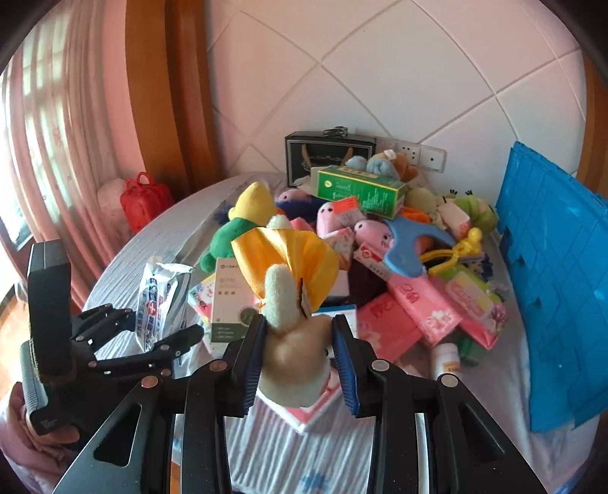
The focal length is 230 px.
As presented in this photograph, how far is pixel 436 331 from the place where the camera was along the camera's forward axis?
24.9cm

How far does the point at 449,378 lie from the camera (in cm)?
6.2

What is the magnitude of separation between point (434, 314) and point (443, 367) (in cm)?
7.8

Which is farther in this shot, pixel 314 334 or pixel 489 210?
pixel 489 210

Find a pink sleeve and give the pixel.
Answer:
(14, 432)

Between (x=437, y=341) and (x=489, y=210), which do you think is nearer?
(x=437, y=341)

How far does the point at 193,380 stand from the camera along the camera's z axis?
0.215 feet

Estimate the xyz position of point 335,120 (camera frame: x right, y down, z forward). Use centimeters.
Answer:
(12.1, -46.6, 68.0)

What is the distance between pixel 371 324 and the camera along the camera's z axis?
0.28 meters

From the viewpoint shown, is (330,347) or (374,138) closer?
(330,347)

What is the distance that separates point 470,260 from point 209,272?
20.52 inches

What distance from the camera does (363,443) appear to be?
0.22m

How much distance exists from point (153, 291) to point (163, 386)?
121 millimetres

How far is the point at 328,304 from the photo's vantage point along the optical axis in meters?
0.30

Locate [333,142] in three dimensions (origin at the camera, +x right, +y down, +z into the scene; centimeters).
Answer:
(9.7, -33.6, 61.0)

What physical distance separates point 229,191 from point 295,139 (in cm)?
29.1

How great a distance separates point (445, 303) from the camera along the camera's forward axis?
0.855ft

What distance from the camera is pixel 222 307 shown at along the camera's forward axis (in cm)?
31.0
